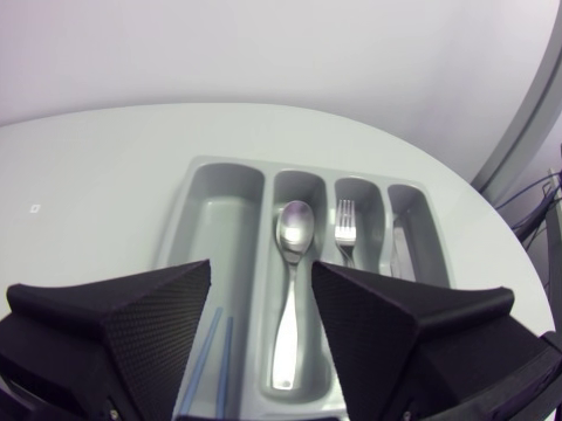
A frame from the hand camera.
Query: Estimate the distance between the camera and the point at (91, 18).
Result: about 291 mm
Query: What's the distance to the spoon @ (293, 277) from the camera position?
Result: about 268 mm
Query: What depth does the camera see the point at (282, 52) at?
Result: about 418 mm
